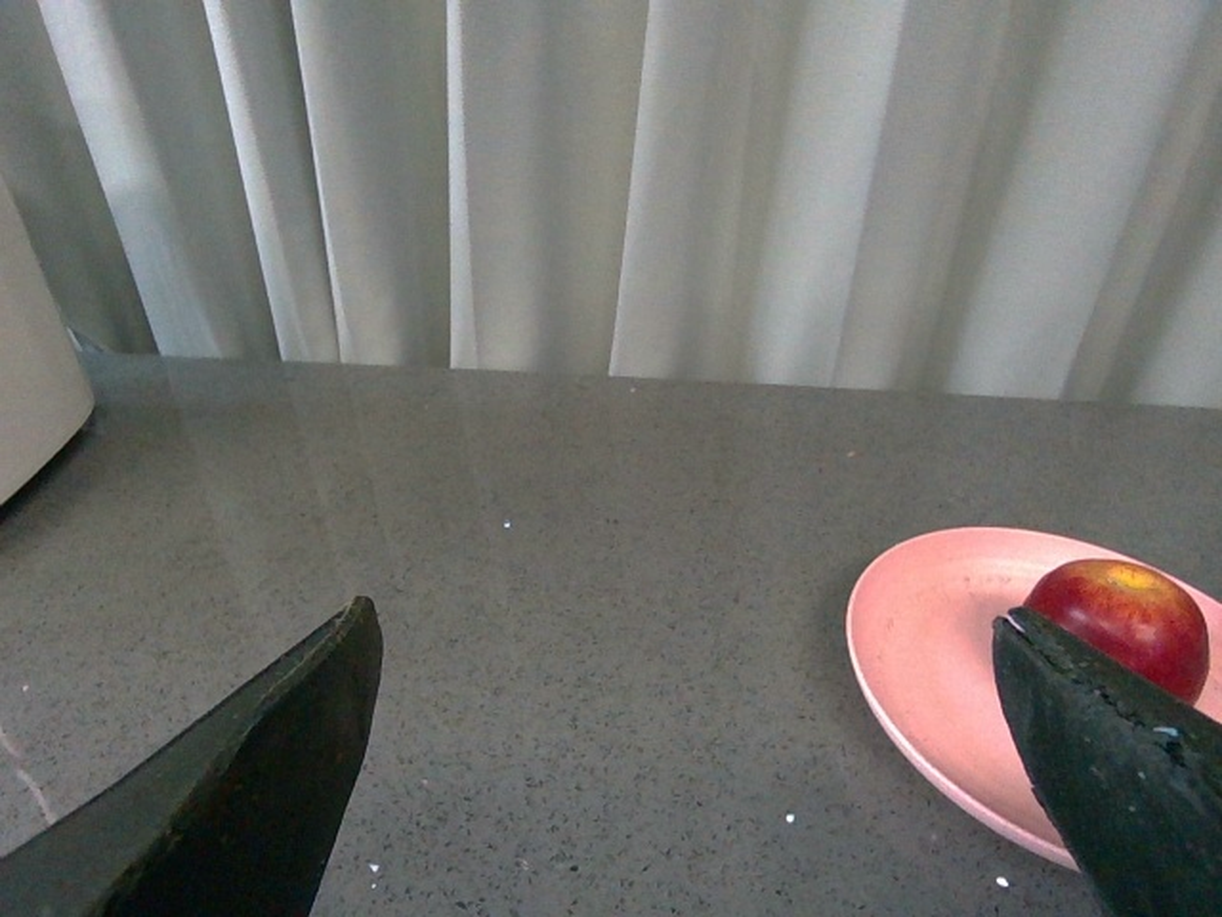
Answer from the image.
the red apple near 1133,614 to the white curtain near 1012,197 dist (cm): 40.6
